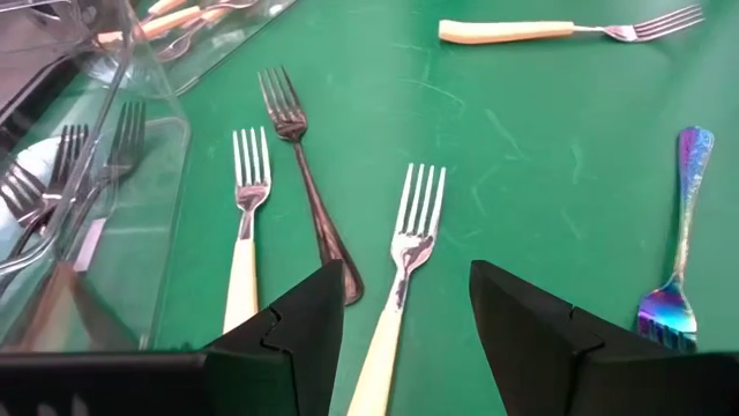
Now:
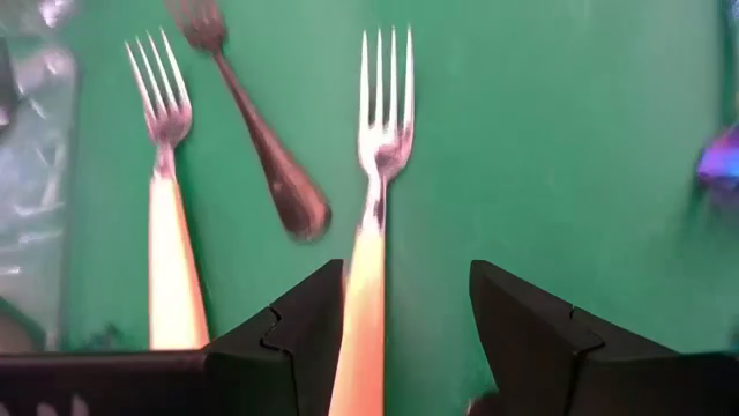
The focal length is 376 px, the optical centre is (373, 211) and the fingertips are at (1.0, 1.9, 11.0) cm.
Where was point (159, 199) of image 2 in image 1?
[238, 256]
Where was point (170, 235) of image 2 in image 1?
[243, 286]
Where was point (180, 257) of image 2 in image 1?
[250, 309]
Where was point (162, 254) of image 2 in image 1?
[235, 301]
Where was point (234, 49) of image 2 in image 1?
[310, 144]
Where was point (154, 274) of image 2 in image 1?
[227, 315]
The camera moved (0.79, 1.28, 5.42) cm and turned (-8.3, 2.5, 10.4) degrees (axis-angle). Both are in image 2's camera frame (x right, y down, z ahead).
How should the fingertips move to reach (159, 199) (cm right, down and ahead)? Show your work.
Same point in image 1: (238, 256)
Lens distortion: small
Corrected for the turn = (238, 256) rotated by (8.3, -2.5, -10.4) degrees = (226, 227)
Parallax in x = 226 − 159 = 67 px
Pixels from centre = 226 − 373 = -147 px
Depth = (focal length × move right − pixels from centre × move ahead) / parallax = (376 × 0.79 − (-147) × 5.42) / 67 = (297.04 − (-796.74)) / 67 = 1093.78 / 67 = 16.3 cm
Right of the camera = (x − centre x) × depth / focal length = (159 − 373) × 16.3 / 376 = -9.3 cm
Down from the camera = (y − centre y) × depth / focal length = (199 − 211) × 16.3 / 376 = -0.5 cm
From the fingertips = (right, down, depth) − fingertips = (-9.3, -0.5, 16.3) − (1.0, 1.9, 11.0) = (-10.3, -2.4, 5.3) cm
Between the fingers? no
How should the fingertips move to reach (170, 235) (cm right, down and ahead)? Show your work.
Same point in image 1: (243, 286)
Lens distortion: small
Corrected for the turn = (243, 286) rotated by (8.3, -2.5, -10.4) degrees = (238, 255)
Parallax in x = 238 − 170 = 68 px
Pixels from centre = 238 − 373 = -135 px
Depth = (focal length × move right − pixels from centre × move ahead) / parallax = (376 × 0.79 − (-135) × 5.42) / 68 = (297.04 − (-731.7)) / 68 = 1028.74 / 68 = 15.1 cm
Right of the camera = (x − centre x) × depth / focal length = (170 − 373) × 15.1 / 376 = -8.2 cm
Down from the camera = (y − centre y) × depth / focal length = (235 − 211) × 15.1 / 376 = 1.0 cm
From the fingertips = (right, down, depth) − fingertips = (-8.2, 1.0, 15.1) − (1.0, 1.9, 11.0) = (-9.2, -0.9, 4.1) cm
Between the fingers? no
